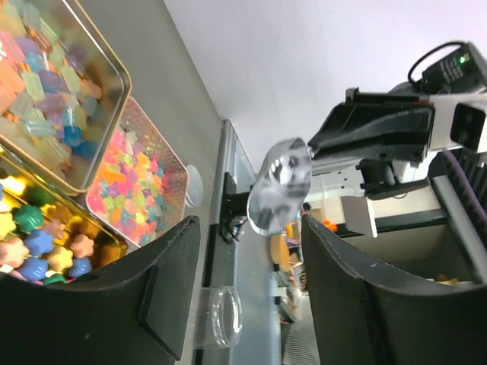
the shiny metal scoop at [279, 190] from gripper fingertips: 10.3 centimeters.
